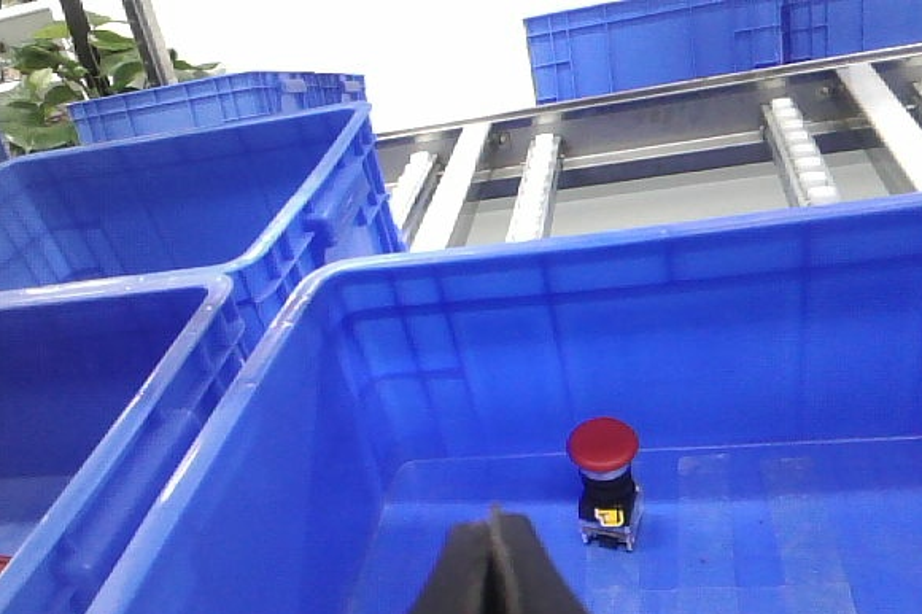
The forward distance from the fingertips along the gripper's axis to the red button located at 601,444 is 0.290 m.
The arm's lateral step to align the jaws with the blue crate located at 792,358 is 0.180 m to the right.
Only counting the approach direction, the blue crate located at 792,358 is forward of the fingertip plane by 0.335 m.
To bring the tool in line with the red button located at 601,444, nudge it right.
